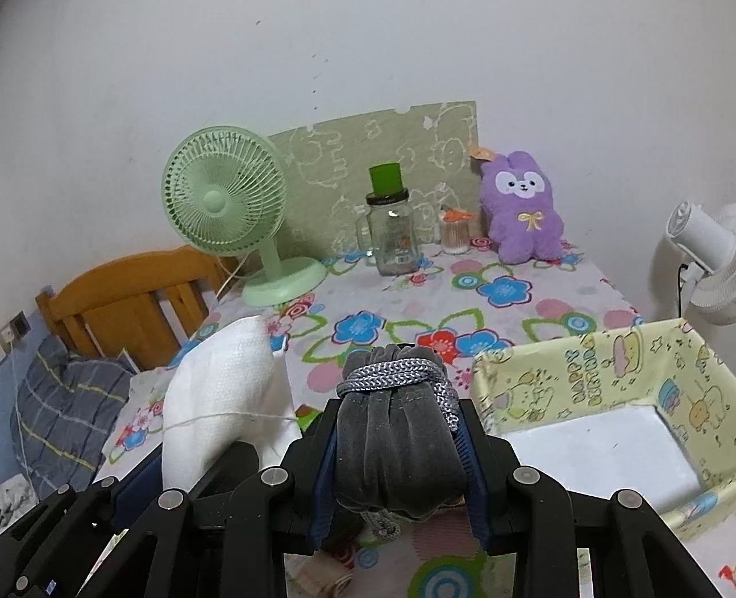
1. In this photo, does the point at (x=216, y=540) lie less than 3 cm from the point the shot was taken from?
No.
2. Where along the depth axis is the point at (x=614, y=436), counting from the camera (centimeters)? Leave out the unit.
22.7
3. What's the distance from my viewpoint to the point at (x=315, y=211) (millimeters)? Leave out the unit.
712
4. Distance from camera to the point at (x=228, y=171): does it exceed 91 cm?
No.
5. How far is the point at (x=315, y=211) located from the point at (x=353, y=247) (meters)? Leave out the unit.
0.112
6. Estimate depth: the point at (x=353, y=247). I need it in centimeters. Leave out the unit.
74.2
